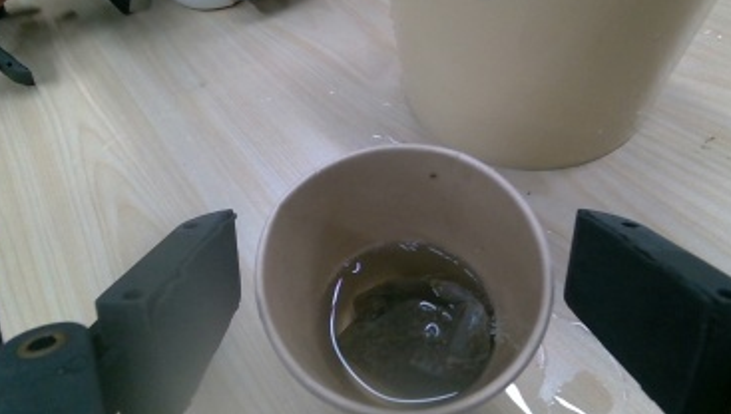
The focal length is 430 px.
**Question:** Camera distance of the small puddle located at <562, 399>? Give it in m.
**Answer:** It's 0.158 m away.

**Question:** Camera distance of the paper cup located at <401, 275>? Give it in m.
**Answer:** It's 0.158 m away.

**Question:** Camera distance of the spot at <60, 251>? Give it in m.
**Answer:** It's 0.222 m away.

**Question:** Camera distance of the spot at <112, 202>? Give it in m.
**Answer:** It's 0.237 m away.

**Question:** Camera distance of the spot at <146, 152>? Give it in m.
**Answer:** It's 0.256 m away.

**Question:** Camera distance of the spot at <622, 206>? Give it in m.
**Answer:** It's 0.199 m away.

